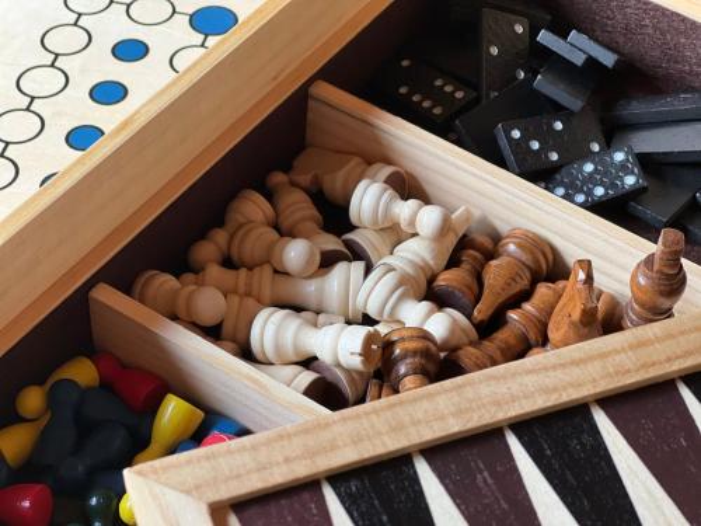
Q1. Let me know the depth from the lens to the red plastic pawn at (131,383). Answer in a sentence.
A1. The red plastic pawn at (131,383) has a depth from the camera of 53.1 cm.

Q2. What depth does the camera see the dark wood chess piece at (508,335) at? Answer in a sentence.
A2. In camera coordinates, the dark wood chess piece at (508,335) has a depth of 53.9 cm.

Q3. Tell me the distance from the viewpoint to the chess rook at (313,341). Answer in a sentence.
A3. The chess rook at (313,341) sits 52.9 cm from the camera.

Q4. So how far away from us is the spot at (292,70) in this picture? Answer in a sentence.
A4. The z-distance from the camera to the spot at (292,70) is 58.3 cm.

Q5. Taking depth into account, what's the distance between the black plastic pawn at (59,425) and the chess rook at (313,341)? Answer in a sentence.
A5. Measured in 3D, the distance from the black plastic pawn at (59,425) to the chess rook at (313,341) is 7.4 cm.

